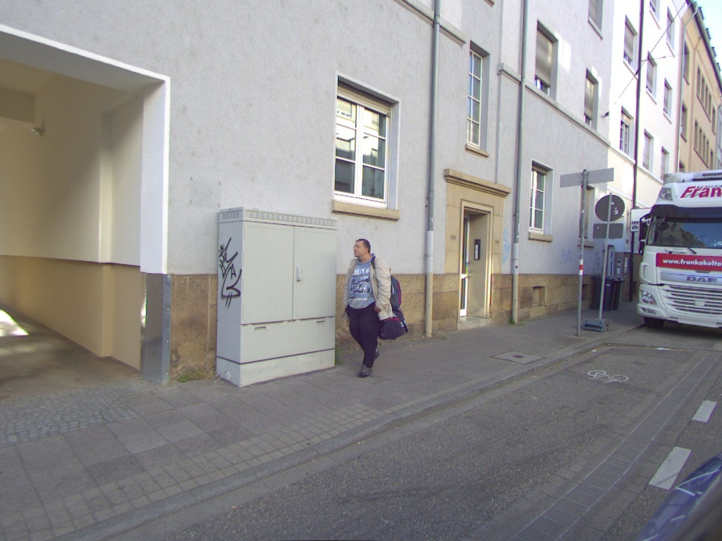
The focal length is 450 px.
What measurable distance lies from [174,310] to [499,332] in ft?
20.8

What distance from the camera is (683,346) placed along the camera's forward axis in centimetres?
873

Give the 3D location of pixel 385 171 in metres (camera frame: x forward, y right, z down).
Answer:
(7.43, 0.40, -1.58)

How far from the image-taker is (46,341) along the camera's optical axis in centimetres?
637

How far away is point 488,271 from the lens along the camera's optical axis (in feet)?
32.5

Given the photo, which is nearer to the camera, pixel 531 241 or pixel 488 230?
pixel 488 230

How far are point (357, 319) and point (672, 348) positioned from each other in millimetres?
6483

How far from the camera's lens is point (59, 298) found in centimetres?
715

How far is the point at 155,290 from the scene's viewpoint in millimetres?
4582

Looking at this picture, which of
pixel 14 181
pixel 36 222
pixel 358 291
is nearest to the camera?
pixel 358 291

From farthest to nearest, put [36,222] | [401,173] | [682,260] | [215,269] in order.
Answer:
[682,260]
[36,222]
[401,173]
[215,269]

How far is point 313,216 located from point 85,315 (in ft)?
12.1

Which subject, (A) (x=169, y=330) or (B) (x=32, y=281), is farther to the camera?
(B) (x=32, y=281)

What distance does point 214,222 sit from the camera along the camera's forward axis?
4.96 meters

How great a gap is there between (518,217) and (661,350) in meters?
3.80

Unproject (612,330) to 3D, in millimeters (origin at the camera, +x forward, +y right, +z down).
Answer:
(9904, 5303, 1224)

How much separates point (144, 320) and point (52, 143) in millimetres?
4447

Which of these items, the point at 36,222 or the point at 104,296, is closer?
the point at 104,296

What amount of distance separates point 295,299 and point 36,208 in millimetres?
6150

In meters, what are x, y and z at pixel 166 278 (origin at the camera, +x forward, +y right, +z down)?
(4.55, -2.03, 0.09)

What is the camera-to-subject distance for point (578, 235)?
1387 centimetres

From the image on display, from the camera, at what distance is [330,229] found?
5548mm

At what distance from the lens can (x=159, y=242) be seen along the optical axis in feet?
15.1
